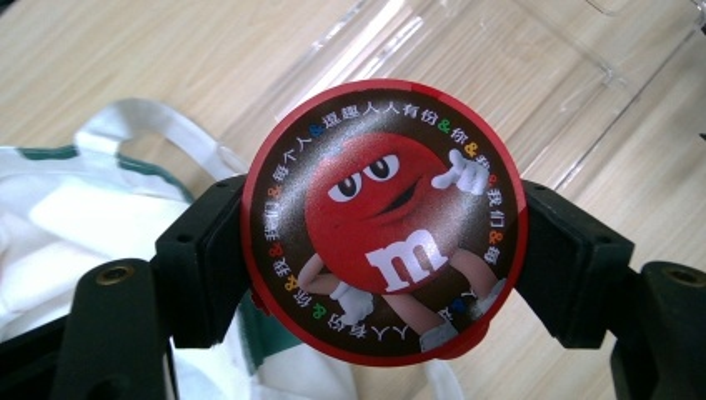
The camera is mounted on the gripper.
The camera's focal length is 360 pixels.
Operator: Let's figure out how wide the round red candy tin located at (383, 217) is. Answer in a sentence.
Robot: I'd say 63 mm.
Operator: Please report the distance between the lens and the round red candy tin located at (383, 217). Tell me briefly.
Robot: 78 mm.
